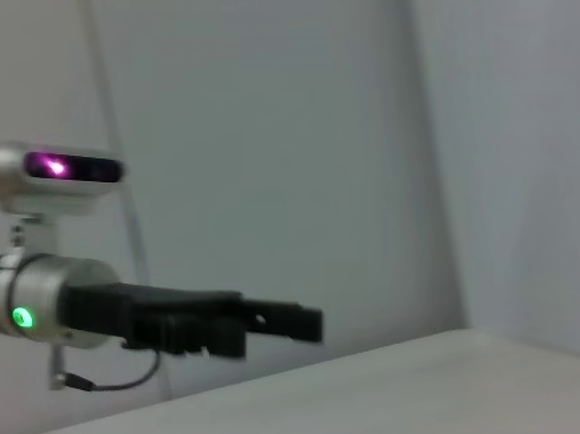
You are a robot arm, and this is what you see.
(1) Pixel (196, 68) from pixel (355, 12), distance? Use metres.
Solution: 0.201 m
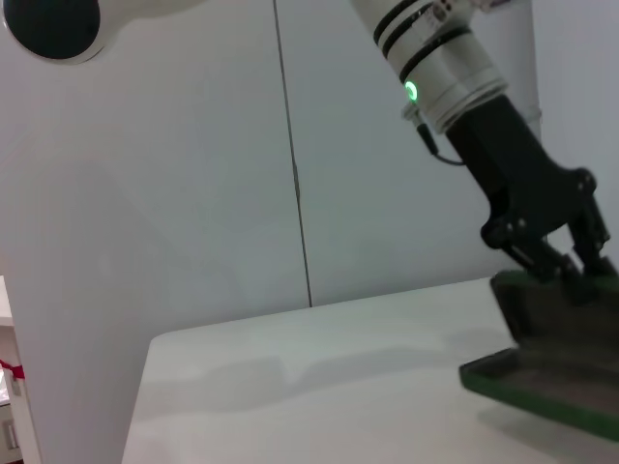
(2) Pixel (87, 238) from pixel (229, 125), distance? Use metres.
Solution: 0.235 m
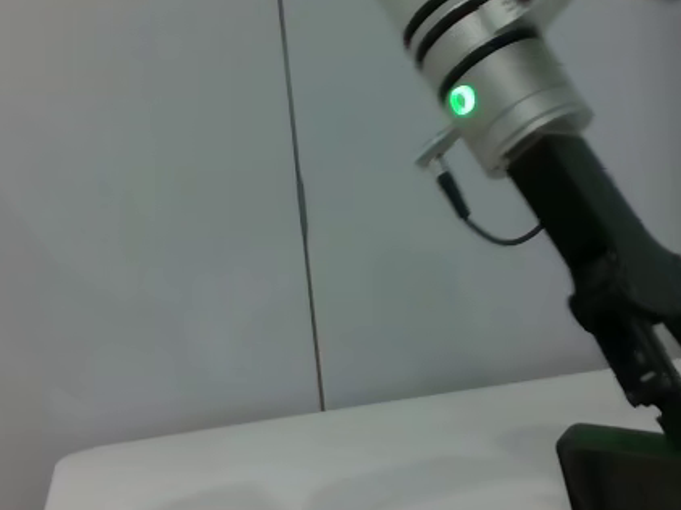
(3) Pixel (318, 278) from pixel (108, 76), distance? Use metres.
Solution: 0.239 m
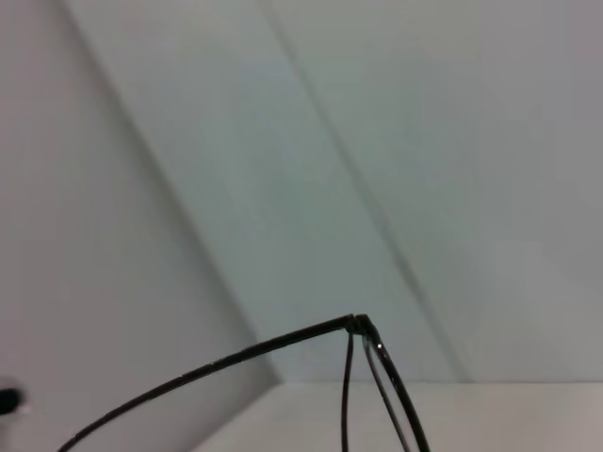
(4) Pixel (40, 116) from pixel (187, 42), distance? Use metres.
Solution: 0.247 m
